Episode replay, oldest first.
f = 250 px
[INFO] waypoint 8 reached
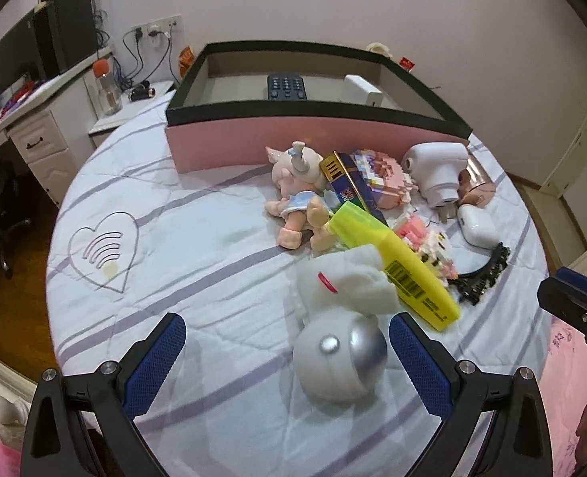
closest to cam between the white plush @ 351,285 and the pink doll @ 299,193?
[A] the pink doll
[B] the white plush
[B] the white plush

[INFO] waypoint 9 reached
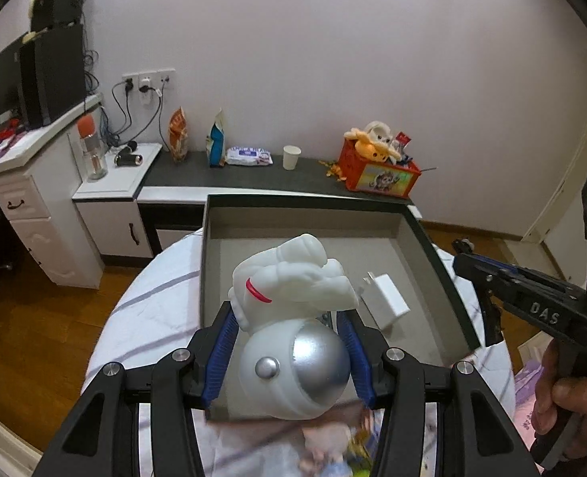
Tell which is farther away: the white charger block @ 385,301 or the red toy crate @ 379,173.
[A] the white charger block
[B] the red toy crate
[B] the red toy crate

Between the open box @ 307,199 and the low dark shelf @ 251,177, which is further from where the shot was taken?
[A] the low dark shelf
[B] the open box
[A] the low dark shelf

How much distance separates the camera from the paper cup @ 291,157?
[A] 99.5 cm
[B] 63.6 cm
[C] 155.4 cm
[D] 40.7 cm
[A] 99.5 cm

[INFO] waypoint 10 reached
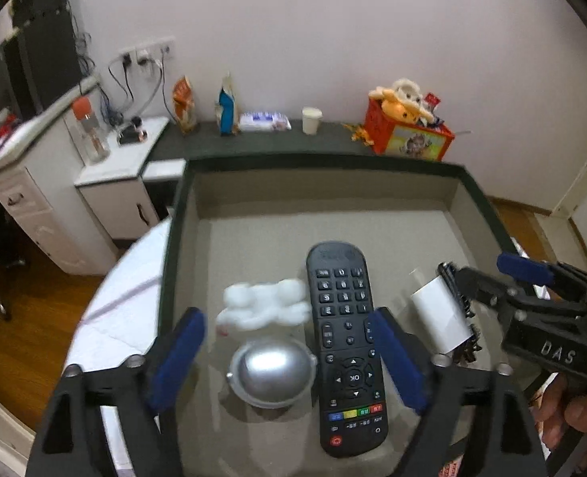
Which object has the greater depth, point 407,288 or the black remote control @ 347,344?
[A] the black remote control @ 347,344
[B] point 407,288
[B] point 407,288

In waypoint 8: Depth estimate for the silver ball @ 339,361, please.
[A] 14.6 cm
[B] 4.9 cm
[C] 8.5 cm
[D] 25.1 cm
[C] 8.5 cm

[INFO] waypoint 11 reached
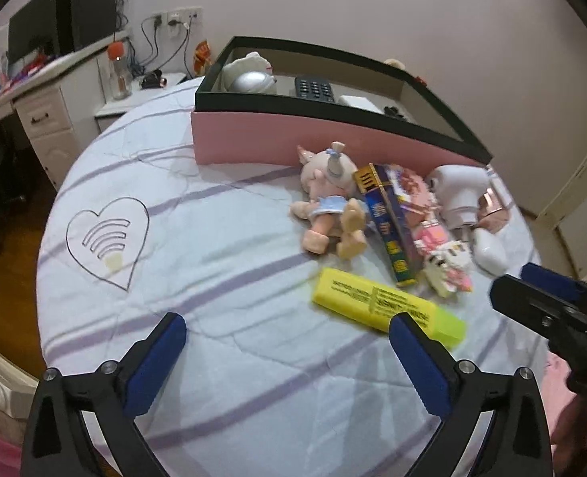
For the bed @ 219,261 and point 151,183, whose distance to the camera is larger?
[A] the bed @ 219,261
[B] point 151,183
[B] point 151,183

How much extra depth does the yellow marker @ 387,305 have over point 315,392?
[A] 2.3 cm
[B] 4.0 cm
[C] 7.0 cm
[A] 2.3 cm

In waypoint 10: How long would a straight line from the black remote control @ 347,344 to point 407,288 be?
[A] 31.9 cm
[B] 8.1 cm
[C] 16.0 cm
[B] 8.1 cm

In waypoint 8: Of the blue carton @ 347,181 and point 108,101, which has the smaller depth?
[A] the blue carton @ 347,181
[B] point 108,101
[A] the blue carton @ 347,181

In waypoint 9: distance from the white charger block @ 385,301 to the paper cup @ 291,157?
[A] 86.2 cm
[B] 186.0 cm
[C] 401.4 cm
[A] 86.2 cm

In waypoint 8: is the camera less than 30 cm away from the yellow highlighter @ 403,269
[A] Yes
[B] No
[A] Yes

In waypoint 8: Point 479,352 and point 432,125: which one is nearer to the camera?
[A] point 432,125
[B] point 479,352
[B] point 479,352

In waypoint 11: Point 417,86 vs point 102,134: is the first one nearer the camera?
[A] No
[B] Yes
[A] No

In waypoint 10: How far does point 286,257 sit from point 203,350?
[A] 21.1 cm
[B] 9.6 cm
[B] 9.6 cm

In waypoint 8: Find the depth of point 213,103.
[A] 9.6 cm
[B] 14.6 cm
[B] 14.6 cm

